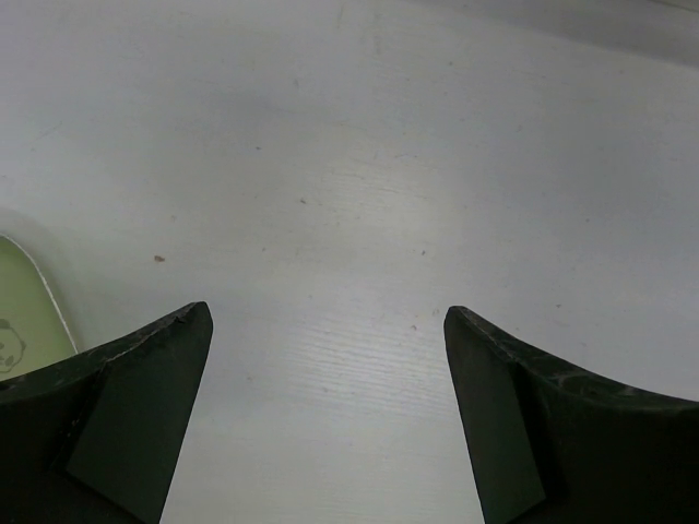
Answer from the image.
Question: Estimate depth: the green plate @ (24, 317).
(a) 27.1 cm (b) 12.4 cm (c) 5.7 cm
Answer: (a) 27.1 cm

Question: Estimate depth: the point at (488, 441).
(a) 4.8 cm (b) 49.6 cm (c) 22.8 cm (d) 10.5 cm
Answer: (d) 10.5 cm

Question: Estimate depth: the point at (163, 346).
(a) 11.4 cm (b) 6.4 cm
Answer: (a) 11.4 cm

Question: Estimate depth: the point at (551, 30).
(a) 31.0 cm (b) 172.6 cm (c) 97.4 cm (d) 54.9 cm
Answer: (a) 31.0 cm

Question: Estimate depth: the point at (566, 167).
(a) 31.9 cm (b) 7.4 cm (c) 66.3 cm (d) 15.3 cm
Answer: (a) 31.9 cm

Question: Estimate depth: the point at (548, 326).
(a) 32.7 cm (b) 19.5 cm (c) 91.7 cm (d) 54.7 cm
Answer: (a) 32.7 cm

